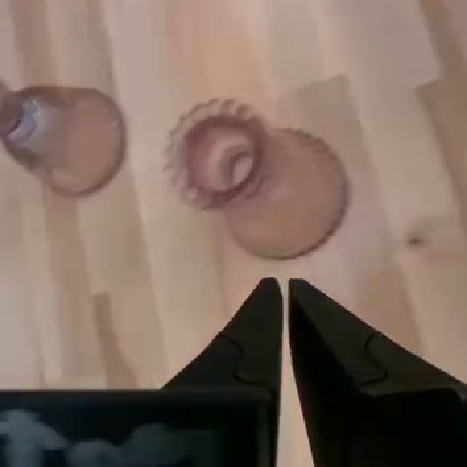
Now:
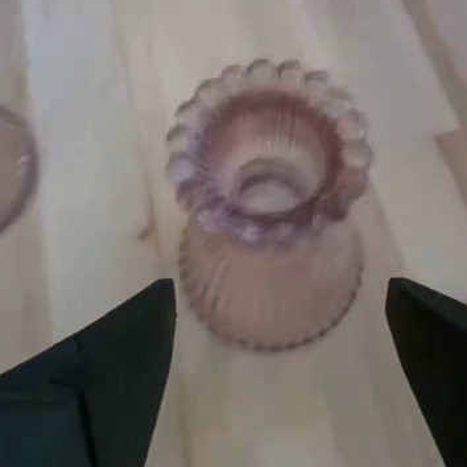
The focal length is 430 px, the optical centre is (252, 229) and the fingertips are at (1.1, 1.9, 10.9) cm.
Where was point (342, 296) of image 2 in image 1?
[329, 214]
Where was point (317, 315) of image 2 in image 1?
[312, 231]
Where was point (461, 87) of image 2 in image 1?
[450, 43]
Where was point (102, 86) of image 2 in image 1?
[162, 62]
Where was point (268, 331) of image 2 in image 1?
[284, 242]
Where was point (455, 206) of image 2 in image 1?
[429, 149]
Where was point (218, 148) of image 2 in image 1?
[199, 155]
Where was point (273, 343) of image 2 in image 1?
[290, 253]
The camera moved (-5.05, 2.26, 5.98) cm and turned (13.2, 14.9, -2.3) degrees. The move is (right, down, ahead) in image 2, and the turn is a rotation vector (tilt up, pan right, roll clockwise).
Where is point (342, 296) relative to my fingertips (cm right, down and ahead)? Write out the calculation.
Same point in image 1: (329, 214)
Lens distortion: small
Corrected for the turn = (329, 214) rotated by (-13.2, -14.9, 2.3) degrees = (215, 315)
Shift in x = 215 − 342 = -127 px
Pixels from centre = 215 − 252 = -37 px
Depth = (focal length × move right − pixels from centre × move ahead) / shift = (430 × (-5.05) − (-37) × 5.98) / (-127) = (-2171.5 − (-221.26)) / (-127) = -1950.24 / (-127) = 15.4 cm
Right of the camera = (x − centre x) × depth / focal length = (342 − 252) × 15.4 / 430 = 3.2 cm
Down from the camera = (y − centre y) × depth / focal length = (296 − 229) × 15.4 / 430 = 2.4 cm
From the fingertips = (right, down, depth) − fingertips = (3.2, 2.4, 15.4) − (1.1, 1.9, 10.9) = (2.1, 0.5, 4.5) cm
Between the fingers? no
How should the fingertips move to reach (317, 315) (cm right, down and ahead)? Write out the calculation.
Same point in image 1: (312, 231)
Lens distortion: small
Corrected for the turn = (312, 231) rotated by (-13.2, -14.9, 2.3) degrees = (197, 333)
Shift in x = 197 − 317 = -120 px
Pixels from centre = 197 − 252 = -55 px
Depth = (focal length × move right − pixels from centre × move ahead) / shift = (430 × (-5.05) − (-55) × 5.98) / (-120) = (-2171.5 − (-328.9)) / (-120) = -1842.6 / (-120) = 15.4 cm
Right of the camera = (x − centre x) × depth / focal length = (317 − 252) × 15.4 / 430 = 2.3 cm
Down from the camera = (y − centre y) × depth / focal length = (315 − 229) × 15.4 / 430 = 3.1 cm
From the fingertips = (right, down, depth) − fingertips = (2.3, 3.1, 15.4) − (1.1, 1.9, 10.9) = (1.2, 1.2, 4.5) cm
Between the fingers? no
